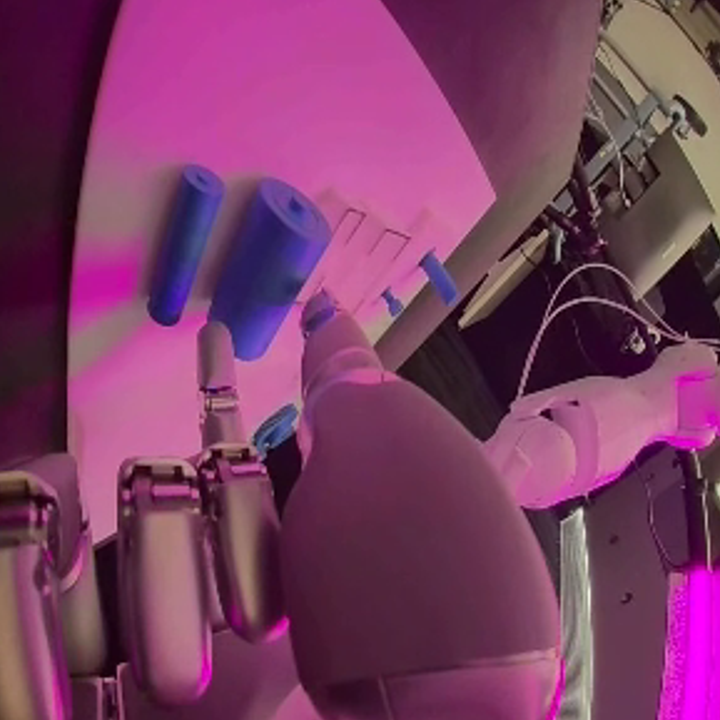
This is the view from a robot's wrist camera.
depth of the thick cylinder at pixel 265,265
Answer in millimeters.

120

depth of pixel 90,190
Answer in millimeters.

72

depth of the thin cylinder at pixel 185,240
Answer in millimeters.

96

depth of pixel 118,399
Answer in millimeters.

140

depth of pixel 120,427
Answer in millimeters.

156

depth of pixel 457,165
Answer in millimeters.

235

